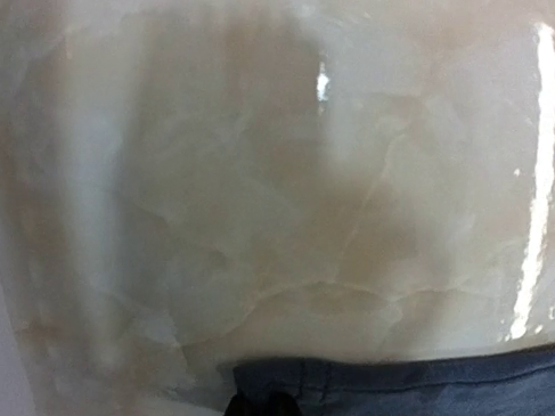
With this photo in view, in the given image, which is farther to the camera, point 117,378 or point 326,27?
point 117,378

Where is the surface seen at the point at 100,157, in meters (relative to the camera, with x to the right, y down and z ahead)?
(-0.038, -0.011, 0.077)

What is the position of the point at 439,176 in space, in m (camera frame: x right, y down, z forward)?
(0.035, -0.007, 0.079)

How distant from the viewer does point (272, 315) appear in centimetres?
8.7

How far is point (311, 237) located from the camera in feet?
0.27

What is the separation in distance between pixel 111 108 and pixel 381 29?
0.06m

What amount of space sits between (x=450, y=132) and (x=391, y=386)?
0.212ft

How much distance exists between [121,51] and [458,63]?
0.07 metres

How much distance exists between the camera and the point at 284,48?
7.2 centimetres

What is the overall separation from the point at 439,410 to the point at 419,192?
2.56 inches

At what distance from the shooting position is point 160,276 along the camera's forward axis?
8.4 centimetres

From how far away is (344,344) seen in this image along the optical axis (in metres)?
0.09

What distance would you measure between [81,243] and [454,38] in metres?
0.09

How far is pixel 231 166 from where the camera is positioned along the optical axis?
7.8 cm

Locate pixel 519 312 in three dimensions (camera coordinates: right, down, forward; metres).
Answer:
(0.065, 0.028, 0.089)

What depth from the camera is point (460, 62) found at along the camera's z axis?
7.2 cm

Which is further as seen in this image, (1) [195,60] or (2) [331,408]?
(2) [331,408]

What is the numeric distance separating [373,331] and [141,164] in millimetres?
65

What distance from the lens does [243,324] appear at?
87 millimetres

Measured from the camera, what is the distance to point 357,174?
0.08 m

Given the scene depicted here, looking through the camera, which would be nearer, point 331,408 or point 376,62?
point 376,62
